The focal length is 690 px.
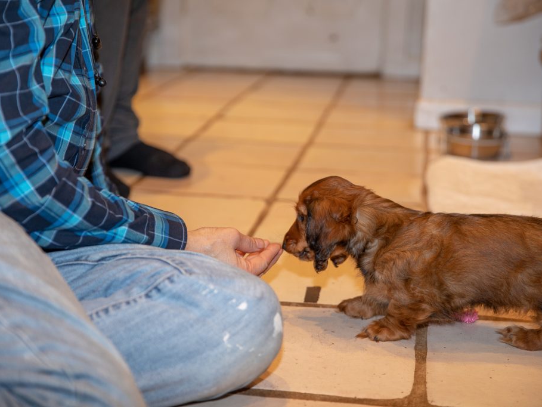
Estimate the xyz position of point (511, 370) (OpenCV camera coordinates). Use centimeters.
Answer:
(55, 39, 159)

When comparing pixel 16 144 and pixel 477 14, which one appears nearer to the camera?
pixel 16 144

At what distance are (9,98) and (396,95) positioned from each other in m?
3.91

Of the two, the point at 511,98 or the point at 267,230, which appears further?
the point at 511,98

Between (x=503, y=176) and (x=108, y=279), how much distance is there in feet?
6.57

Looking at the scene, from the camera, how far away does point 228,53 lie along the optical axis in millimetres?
5685

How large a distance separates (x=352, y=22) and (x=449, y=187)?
304 cm

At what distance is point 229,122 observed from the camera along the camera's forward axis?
400 centimetres

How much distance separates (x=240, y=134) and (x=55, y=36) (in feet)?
7.97

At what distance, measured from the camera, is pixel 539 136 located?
12.6 ft

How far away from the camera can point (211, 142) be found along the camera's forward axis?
362 centimetres

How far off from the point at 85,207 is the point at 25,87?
0.24 meters

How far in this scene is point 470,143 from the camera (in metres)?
3.35

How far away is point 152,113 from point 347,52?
1973mm

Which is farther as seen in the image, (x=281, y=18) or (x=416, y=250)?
(x=281, y=18)

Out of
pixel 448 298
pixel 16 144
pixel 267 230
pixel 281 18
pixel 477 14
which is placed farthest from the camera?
pixel 281 18

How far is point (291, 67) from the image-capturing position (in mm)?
5627

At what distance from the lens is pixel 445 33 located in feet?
12.6

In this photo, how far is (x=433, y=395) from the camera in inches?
58.3

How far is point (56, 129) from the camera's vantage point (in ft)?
4.68

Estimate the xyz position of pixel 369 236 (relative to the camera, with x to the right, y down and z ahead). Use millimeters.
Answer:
(245, 82, 1721)

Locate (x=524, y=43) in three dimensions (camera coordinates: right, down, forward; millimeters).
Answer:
(1384, -871, 3784)

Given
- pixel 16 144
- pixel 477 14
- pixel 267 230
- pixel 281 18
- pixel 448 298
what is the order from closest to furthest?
1. pixel 16 144
2. pixel 448 298
3. pixel 267 230
4. pixel 477 14
5. pixel 281 18
